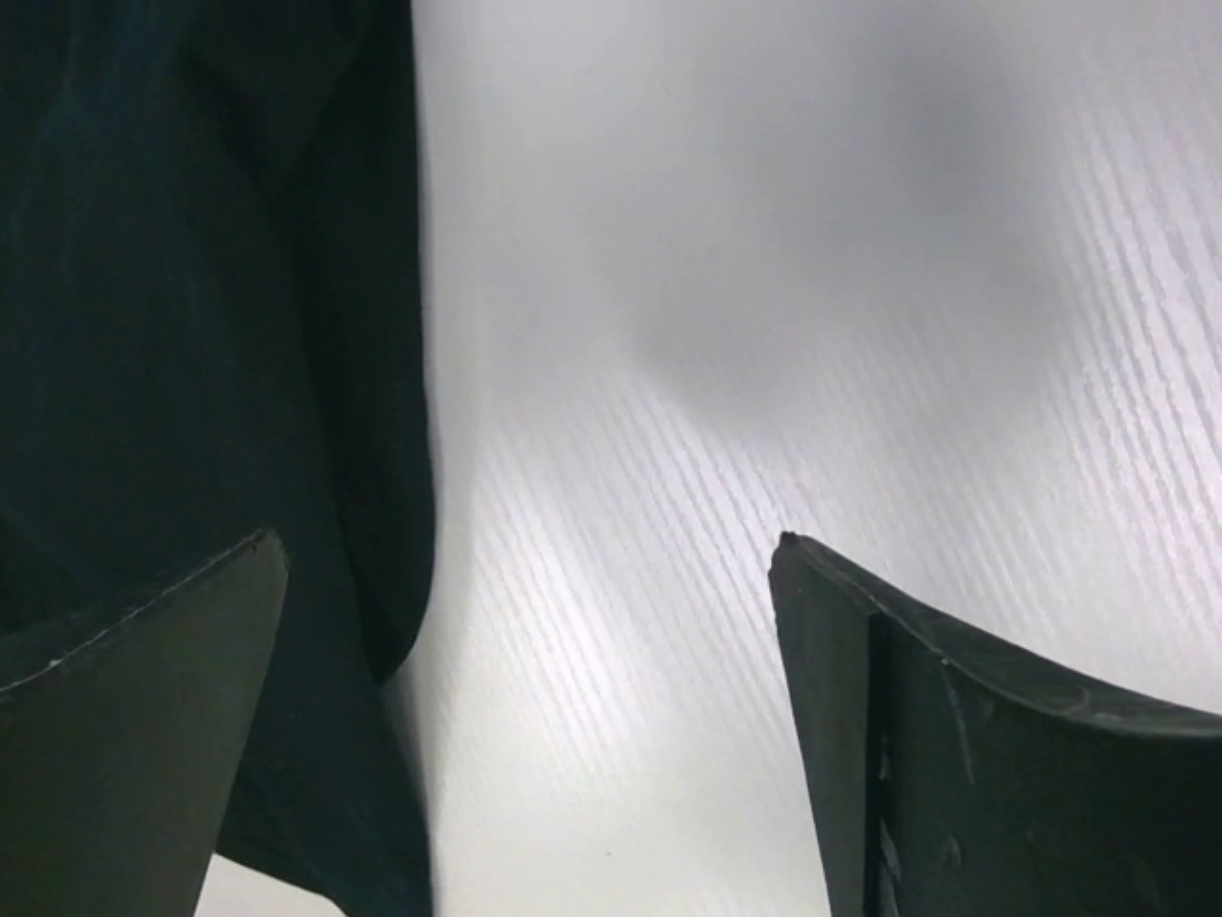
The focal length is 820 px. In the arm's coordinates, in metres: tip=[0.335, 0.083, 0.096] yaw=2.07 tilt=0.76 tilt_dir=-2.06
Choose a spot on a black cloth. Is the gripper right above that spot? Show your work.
Black cloth: at (115, 316)
Where the gripper would land: (670, 450)
Gap right in the picture ≈ -0.138 m
Gap up in the picture ≈ 0.037 m
Picture right, in the arm's axes = (cos(yaw), sin(yaw)) = (cos(2.07), sin(2.07)) = (-0.479, 0.878)
Picture up, in the arm's axes = (-sin(yaw), cos(yaw)) = (-0.878, -0.479)
Move = gap right · picture right + gap up · picture up = -0.138 · (-0.479, 0.878) + 0.037 · (-0.878, -0.479) = (0.034, -0.139) m
New position = tip + move = (0.335, 0.083) + (0.034, -0.139) = (0.369, -0.056) m
Distance to move = √(0.034² + (-0.139)²) = 0.143 m
Lined up (within 0.02 m)? 0.143 ≥ 0.02, so no
